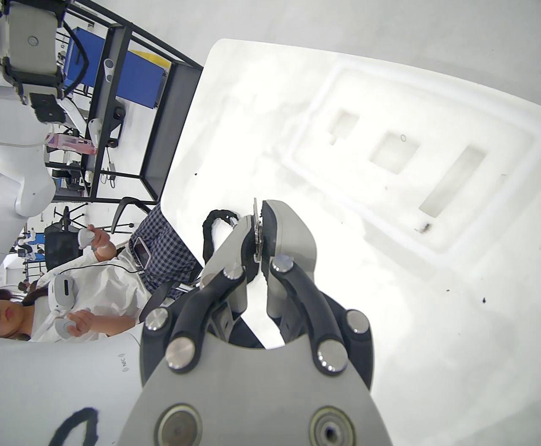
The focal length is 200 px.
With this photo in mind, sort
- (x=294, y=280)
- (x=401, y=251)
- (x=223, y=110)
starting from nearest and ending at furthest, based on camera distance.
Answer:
(x=294, y=280) < (x=401, y=251) < (x=223, y=110)

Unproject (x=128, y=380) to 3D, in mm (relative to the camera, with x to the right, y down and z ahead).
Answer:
(-268, 325, 371)

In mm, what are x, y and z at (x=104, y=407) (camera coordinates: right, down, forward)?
(-286, 344, 322)

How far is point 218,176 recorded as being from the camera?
1.842 ft

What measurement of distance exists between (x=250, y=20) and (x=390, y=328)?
71.14 inches

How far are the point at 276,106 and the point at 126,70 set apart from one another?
1945 mm

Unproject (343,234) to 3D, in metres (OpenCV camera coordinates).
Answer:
(0.141, 0.033, 0.356)

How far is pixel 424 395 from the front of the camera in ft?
0.901

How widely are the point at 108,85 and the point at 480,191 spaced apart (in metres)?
1.203

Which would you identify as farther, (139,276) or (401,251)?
(139,276)

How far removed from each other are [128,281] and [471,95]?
111.0 centimetres

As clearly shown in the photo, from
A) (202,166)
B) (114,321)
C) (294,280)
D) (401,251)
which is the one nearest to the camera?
(294,280)

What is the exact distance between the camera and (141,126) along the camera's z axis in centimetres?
222.6

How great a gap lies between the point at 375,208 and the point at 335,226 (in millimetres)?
85

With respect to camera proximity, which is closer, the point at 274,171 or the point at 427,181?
the point at 427,181

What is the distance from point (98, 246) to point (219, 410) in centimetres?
109.1

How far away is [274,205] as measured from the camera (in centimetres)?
11.8

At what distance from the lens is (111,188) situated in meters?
2.987

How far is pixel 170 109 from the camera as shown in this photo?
1.129 metres

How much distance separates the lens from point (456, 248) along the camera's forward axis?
0.234m

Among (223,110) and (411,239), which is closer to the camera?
(411,239)

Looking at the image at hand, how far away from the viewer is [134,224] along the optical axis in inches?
96.87

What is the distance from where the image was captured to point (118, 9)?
298.4 cm
